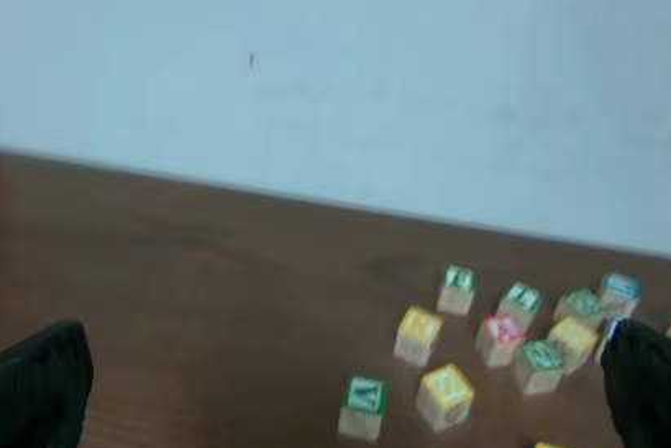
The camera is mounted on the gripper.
Q1. how far ahead of the gripper tips is the yellow block at 450,389 along its axis
I need it in m. A rough figure will do. Answer in JSON.
A1. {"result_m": 0.22}

Q2. How would you describe where the green block at 366,389 is, relative to the fingers, on all three gripper axes? I need it in m. A rough figure will do. Answer in JSON. Positive means right and up and forward.
A2. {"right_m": 0.02, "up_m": -0.25, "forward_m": 0.21}

Q3. Lateral shift needed to align the end effector with the yellow block at 450,389? I need it in m. A rough figure will do. Answer in JSON. Positive means right.
A3. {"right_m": 0.08}

Q4. How far should the fingers shift up or down, in the wrist frame, to be in line with the yellow block at 450,389? I need it in m. A rough figure will do. Answer in JSON. Use signs: + is up.
A4. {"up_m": -0.26}

